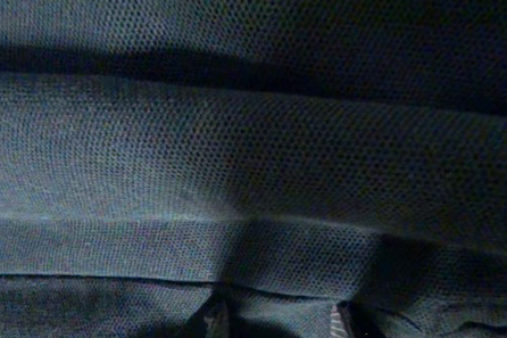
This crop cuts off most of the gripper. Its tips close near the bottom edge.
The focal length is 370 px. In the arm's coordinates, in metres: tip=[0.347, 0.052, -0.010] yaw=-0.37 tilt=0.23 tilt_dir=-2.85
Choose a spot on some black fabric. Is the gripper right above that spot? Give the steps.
Black fabric: pixel (309, 148)
Going straight down, the gripper lands at: (281, 323)
Gap right in the picture: about 0.005 m
Gap up in the picture: about 0.052 m
Picture right, in the arm's axes = (cos(yaw), sin(yaw)) = (cos(-0.37), sin(-0.37)) = (0.932, -0.362)
Picture up, in the arm's axes = (-sin(yaw), cos(yaw)) = (0.362, 0.932)
Move = gap right * picture right + gap up * picture up = 0.005 * (0.932, -0.362) + 0.052 * (0.362, 0.932) = (0.023, 0.047) m
New position = tip + move = (0.347, 0.052) + (0.023, 0.047) = (0.370, 0.099) m
Length of the move = sqrt(0.023^2 + 0.047^2) = 0.052 m
Lined up (within 0.02 m)? 0.052 >= 0.02, so no
